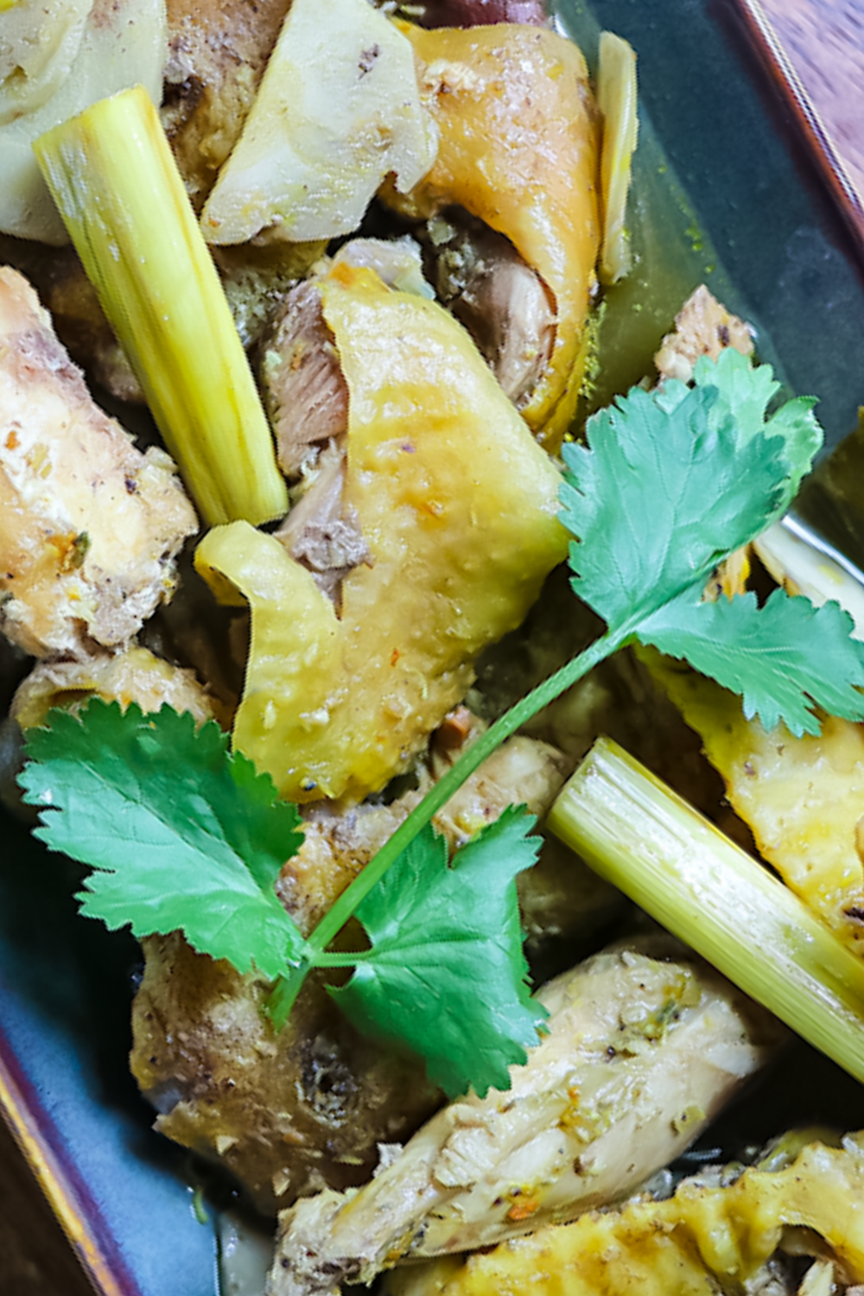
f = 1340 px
1. Would a ruler show the green herb leaf at (168, 829) as wider than 1cm? Format: JSON
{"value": true}
2. Length of the cilantro stem? Give it in centimeters. Format: JSON
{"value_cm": 6.2}
3. How much does the chopped lemongrass piece at (166, 300) measure along its longest side? Give it in centimeters. Format: JSON
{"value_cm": 5.2}
4. How much does the green herb leaf at (168, 829) measure along its longest side? Give it in centimeters. Format: JSON
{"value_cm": 3.7}
5. Is the chopped lemongrass piece at (166, 300) small enough across to fit a 2.4cm opening? Format: JSON
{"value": true}
6. 8cm wide hole, the steamed chicken piece at (417, 564) pass or not
Format: JSON
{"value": true}
